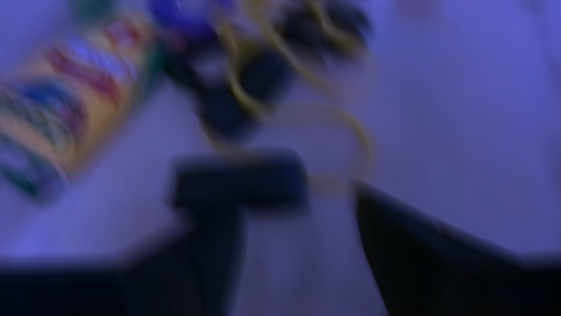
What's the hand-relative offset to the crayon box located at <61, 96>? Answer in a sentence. The three-part move needed to put the fingertips on the crayon box located at <61, 96> is 4.8 inches to the left, 1.3 inches up and 2.1 inches forward.
